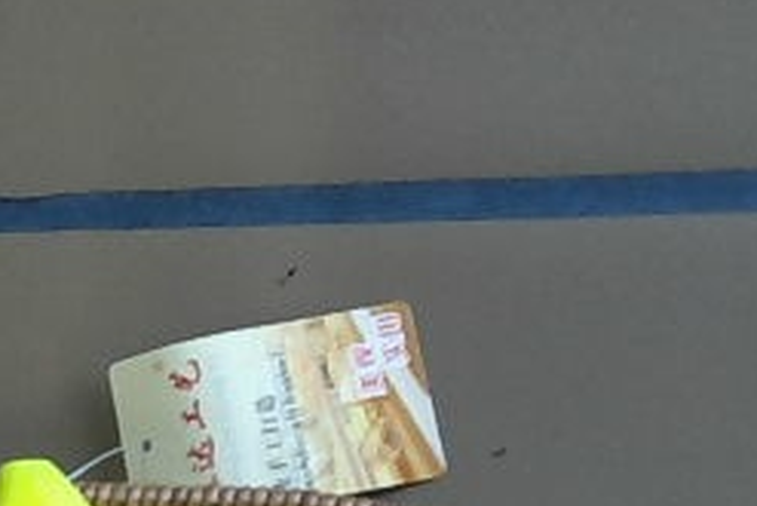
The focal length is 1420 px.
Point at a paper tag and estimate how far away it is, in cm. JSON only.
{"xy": [308, 403], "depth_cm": 32.3}
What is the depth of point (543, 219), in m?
0.328
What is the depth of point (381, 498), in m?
0.325
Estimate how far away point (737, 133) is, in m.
0.324
